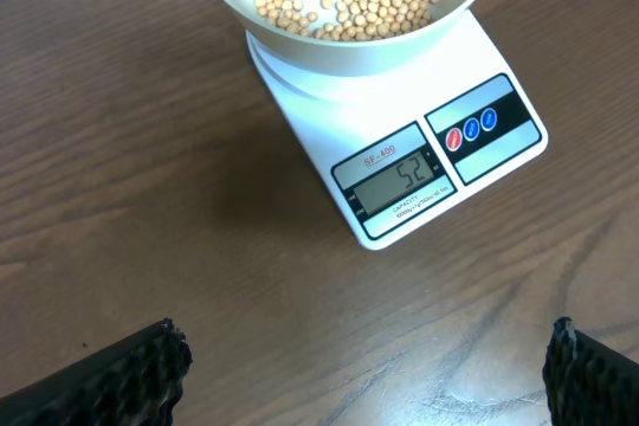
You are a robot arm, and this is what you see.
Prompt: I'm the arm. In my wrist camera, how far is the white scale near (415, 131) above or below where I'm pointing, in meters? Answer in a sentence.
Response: It's 0.008 m up.

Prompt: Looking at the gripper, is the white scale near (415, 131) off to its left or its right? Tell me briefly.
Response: From what I can see, right.

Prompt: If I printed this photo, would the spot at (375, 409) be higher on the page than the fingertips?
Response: No.

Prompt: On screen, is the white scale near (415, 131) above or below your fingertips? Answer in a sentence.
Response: In the picture, the white scale near (415, 131) is above the fingertips.

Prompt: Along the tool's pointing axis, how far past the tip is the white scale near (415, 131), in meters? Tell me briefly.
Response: 0.184 m more.

